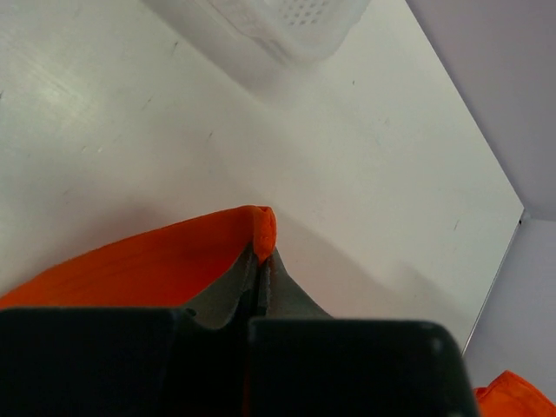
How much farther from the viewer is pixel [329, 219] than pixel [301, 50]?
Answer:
~189 millimetres.
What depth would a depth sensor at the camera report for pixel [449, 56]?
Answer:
~513 millimetres.
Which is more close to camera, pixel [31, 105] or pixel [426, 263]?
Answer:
Pixel [31, 105].
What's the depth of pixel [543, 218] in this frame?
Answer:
~809 millimetres.
